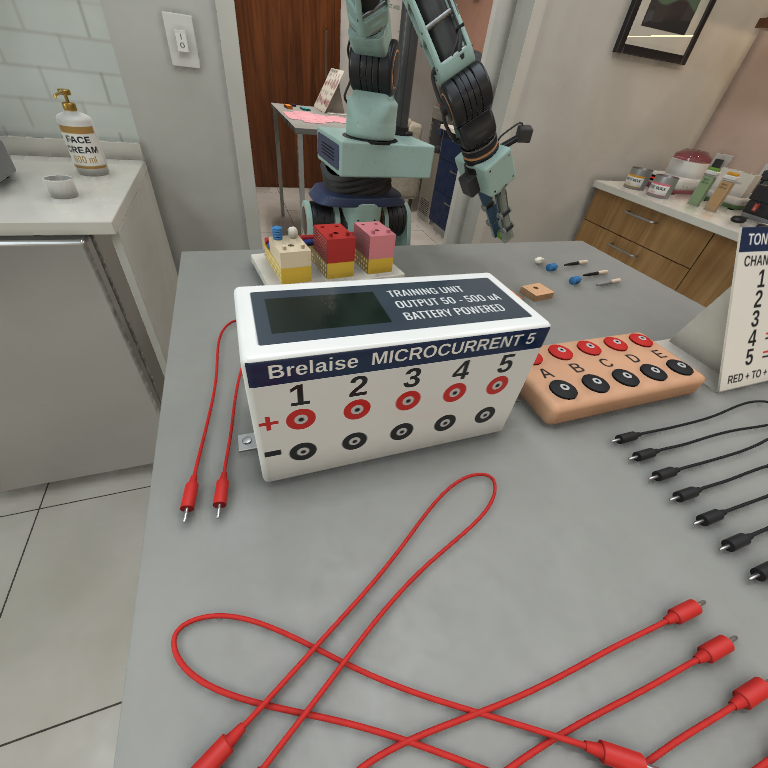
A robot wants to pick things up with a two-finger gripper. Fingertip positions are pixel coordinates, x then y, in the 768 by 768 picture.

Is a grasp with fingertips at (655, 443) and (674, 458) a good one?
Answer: Yes

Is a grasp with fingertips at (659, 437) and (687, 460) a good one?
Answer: Yes

